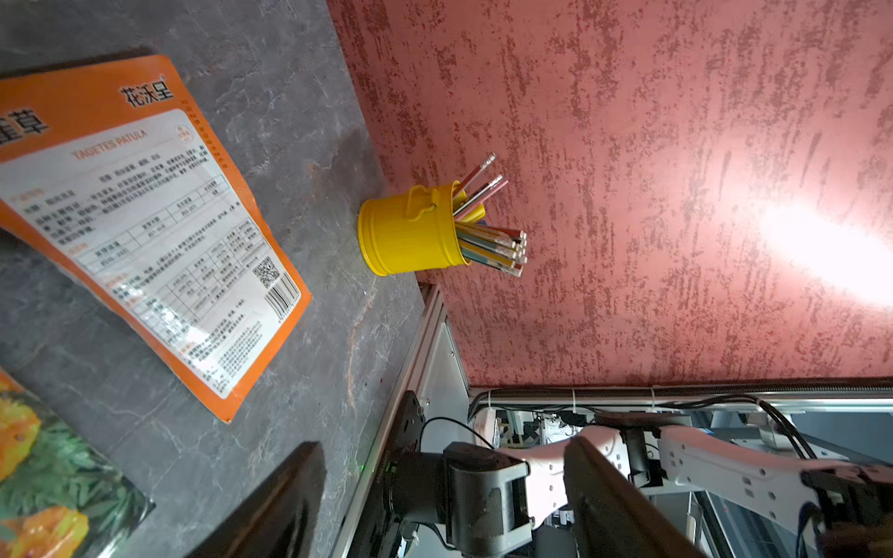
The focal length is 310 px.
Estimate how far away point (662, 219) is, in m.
0.459
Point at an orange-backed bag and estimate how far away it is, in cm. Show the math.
Pixel: (145, 232)
Edges: (84, 286), (216, 136)
Span in the image = sqrt((216 - 84)**2 + (286 - 136)**2) = 200 px
Physical span ~ 10.9 cm
Depth = focal length * physical span / span in the image = 310 * 10.9 / 200 = 16.9 cm
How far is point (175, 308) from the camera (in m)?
0.173
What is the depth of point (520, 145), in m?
0.445
